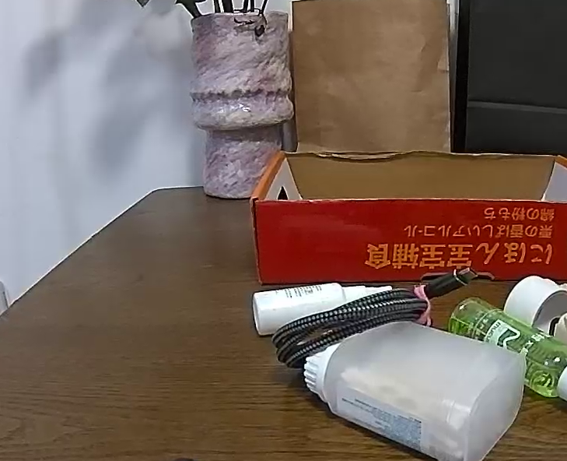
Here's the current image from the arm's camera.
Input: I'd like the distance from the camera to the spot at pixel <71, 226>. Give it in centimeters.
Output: 94 cm
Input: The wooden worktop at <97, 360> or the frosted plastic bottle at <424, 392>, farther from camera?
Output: the wooden worktop
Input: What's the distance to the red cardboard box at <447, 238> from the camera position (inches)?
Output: 18 in
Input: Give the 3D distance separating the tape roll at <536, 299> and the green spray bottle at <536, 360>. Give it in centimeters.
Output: 5 cm
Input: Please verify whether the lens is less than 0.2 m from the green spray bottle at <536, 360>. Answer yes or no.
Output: no
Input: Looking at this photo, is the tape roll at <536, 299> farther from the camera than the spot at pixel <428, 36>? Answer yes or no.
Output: no
